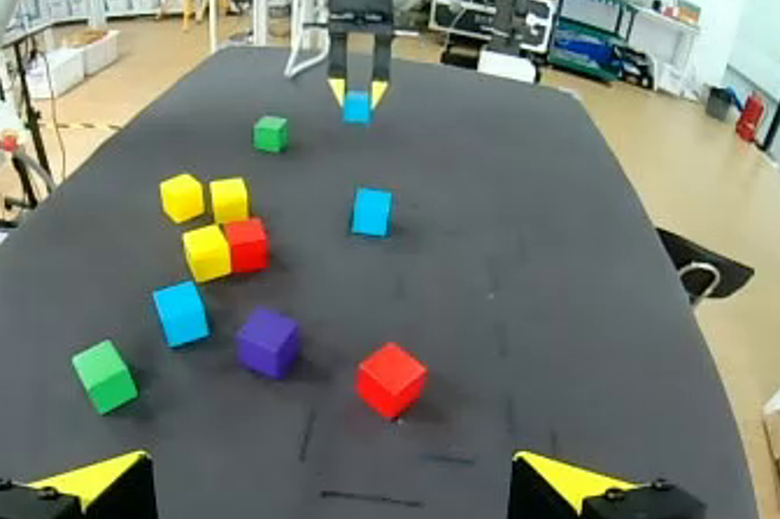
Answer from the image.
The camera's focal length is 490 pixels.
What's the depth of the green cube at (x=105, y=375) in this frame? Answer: 27.0 centimeters
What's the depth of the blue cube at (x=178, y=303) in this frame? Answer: 32.1 centimeters
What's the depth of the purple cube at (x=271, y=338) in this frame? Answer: 30.5 centimeters
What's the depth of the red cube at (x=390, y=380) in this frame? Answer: 29.0 centimeters
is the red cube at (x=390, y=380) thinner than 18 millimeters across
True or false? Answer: False
